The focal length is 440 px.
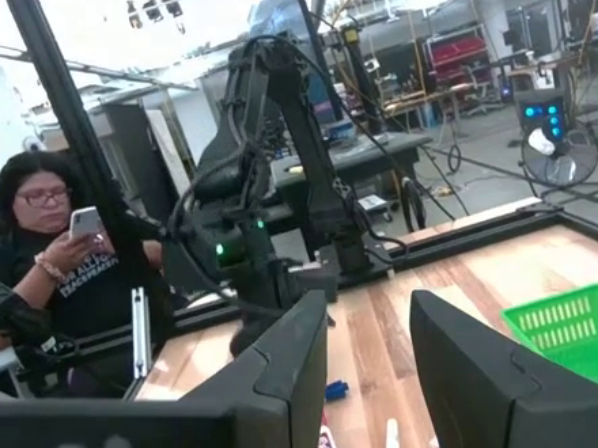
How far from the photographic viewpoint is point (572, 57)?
12.245 ft

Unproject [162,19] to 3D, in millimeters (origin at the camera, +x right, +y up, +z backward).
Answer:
(-1184, 1784, -3926)

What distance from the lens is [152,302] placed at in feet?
2.552

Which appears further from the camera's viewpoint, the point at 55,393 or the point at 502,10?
the point at 502,10

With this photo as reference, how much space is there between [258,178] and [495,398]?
423 mm

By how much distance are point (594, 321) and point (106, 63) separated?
4.358m

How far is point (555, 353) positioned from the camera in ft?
1.440

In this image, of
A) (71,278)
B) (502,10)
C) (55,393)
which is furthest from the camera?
(502,10)

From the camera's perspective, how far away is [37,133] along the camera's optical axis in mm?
3935

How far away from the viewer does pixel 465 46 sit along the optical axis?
13.332 feet

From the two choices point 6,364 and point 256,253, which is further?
point 6,364

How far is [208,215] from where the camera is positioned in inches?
17.58

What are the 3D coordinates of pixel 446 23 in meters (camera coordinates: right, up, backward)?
(1.377, 1.868, -4.034)

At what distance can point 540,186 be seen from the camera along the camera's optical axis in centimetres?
328.0

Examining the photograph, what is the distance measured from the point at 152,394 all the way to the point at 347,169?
0.763 meters

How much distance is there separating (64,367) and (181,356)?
259 mm

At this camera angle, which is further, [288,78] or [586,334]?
[288,78]

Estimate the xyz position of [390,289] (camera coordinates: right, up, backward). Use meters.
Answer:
(0.150, -0.107, -0.707)

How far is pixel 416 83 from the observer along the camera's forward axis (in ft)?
13.813

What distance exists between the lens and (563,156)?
3.114 meters

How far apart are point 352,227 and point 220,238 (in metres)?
0.358

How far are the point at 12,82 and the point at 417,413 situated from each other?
4427 mm

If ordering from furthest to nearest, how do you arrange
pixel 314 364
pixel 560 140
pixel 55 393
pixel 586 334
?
pixel 560 140, pixel 55 393, pixel 586 334, pixel 314 364
